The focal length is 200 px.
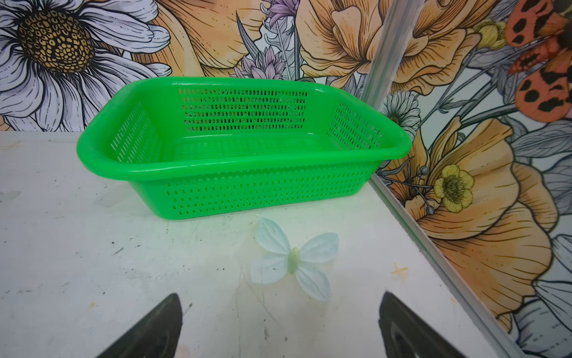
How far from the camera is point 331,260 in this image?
0.231m

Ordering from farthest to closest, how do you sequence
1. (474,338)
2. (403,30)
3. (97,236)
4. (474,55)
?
(403,30) → (474,55) → (97,236) → (474,338)

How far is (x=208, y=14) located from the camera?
326 millimetres

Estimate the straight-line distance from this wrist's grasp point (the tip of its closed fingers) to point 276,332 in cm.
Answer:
10.3

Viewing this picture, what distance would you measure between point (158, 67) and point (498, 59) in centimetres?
49.8

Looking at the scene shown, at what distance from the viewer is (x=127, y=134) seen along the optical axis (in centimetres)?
24.1

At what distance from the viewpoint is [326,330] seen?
0.179 metres

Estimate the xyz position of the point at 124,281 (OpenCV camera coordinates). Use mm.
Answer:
(-149, 82, 191)

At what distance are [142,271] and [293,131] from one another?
344 mm

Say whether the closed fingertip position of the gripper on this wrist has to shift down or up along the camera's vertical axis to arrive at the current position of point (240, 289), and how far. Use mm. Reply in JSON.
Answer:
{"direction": "down", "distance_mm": 42}

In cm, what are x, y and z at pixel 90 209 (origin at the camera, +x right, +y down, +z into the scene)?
(-23.6, 2.3, 24.7)

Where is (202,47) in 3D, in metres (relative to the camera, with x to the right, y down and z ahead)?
(-0.137, -0.233, 0.351)

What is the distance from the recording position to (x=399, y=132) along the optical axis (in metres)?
0.272

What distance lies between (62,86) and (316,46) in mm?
459

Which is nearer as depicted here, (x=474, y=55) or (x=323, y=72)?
(x=474, y=55)

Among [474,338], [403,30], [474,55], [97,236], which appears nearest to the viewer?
[474,338]

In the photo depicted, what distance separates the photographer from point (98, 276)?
0.191 m

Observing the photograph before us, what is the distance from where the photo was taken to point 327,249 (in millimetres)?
241

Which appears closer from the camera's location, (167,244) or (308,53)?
(167,244)

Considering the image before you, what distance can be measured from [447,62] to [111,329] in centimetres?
50.0

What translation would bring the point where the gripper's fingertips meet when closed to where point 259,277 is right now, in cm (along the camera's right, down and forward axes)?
(-2.1, 3.5, 11.3)

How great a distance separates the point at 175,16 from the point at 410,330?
17.72 inches

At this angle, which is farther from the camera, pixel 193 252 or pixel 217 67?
pixel 217 67

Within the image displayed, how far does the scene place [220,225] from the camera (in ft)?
0.817

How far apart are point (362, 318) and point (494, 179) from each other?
235mm

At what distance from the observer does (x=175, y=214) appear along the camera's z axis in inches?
9.05

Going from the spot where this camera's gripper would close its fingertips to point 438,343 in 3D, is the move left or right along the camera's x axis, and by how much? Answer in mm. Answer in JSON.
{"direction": "right", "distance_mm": 51}
